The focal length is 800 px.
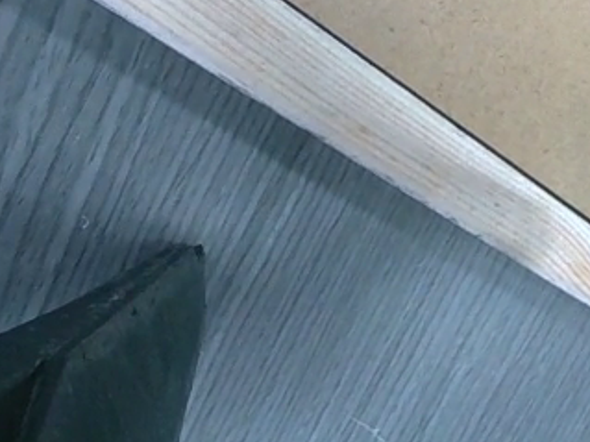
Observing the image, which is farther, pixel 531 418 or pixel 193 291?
pixel 531 418

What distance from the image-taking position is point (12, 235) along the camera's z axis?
14.2 cm

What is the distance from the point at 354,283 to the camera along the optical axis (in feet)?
0.57

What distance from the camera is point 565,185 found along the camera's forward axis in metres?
0.16

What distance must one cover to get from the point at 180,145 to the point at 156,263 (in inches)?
0.85

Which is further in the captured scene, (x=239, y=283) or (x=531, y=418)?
(x=531, y=418)

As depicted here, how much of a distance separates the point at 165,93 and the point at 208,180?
0.061 ft

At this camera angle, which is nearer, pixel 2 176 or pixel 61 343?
pixel 61 343

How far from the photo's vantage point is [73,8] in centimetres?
13.0

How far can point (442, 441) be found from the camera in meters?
0.20

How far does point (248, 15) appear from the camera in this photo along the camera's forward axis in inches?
4.72

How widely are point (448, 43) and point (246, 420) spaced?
0.300 ft

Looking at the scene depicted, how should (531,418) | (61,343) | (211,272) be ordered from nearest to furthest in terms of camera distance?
1. (61,343)
2. (211,272)
3. (531,418)

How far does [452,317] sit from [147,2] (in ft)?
0.35

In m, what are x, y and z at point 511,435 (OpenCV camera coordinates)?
(0.059, 0.058, 0.214)

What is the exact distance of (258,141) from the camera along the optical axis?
151 millimetres

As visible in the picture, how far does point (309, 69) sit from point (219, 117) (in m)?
0.03

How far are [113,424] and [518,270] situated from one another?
0.370 feet

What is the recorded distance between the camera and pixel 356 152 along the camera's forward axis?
0.14 metres

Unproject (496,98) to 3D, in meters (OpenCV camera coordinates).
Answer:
(0.038, -0.023, 0.146)

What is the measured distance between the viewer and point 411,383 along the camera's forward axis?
7.55 inches

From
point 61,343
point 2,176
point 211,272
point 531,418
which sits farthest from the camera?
point 531,418

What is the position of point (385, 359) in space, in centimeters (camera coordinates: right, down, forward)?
(2.1, 3.2, 18.5)
